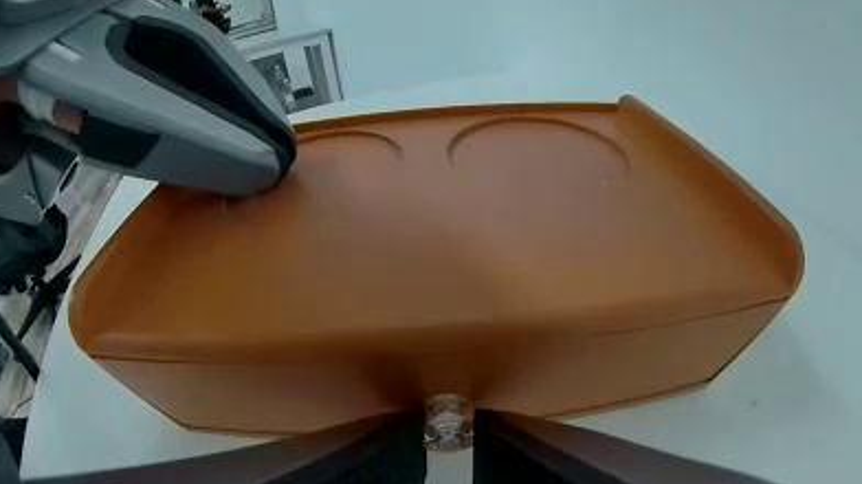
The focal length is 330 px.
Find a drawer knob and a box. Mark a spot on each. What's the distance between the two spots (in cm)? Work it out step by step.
Drawer knob: at (447, 423), depth ≈ 8.3 cm
Box: at (458, 247), depth ≈ 9.2 cm
Offset in the image plane ≈ 4.7 cm
Depth offset = 9.2 - 8.3 = 0.9 cm
Straight-line distance = sqrt(offset in the image plane^2 + depth offset^2) = sqrt(4.7^2 + 0.9^2) = 4.8 cm
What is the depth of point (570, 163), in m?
0.124
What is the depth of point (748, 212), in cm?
9.5
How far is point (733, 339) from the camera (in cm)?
9.2
